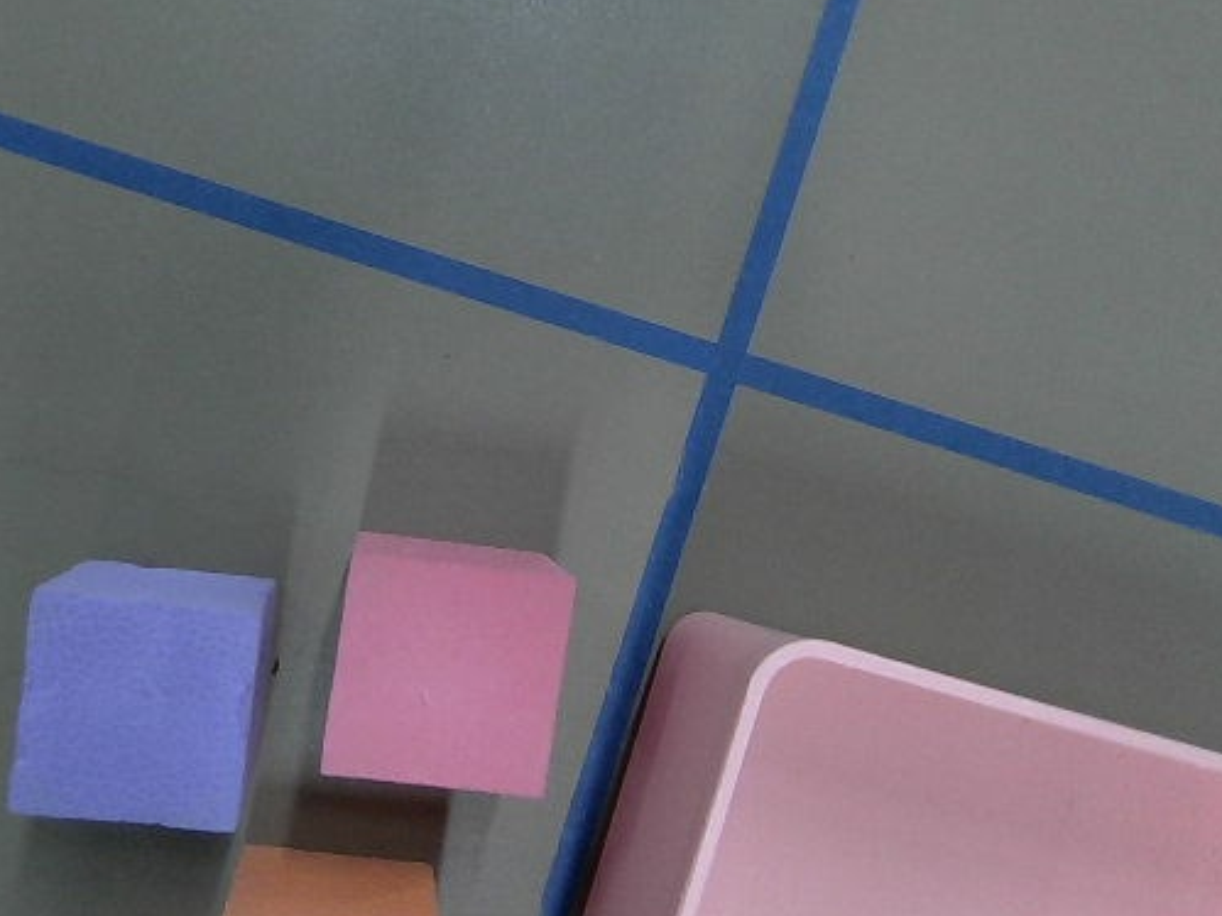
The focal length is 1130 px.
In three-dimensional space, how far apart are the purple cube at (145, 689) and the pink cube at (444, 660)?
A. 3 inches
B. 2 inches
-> A
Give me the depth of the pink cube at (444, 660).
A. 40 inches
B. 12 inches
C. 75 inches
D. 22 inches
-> B
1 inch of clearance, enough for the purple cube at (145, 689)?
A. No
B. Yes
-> A
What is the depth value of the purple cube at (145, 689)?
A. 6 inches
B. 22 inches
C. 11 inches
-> C
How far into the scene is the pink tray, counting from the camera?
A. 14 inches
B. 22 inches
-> A
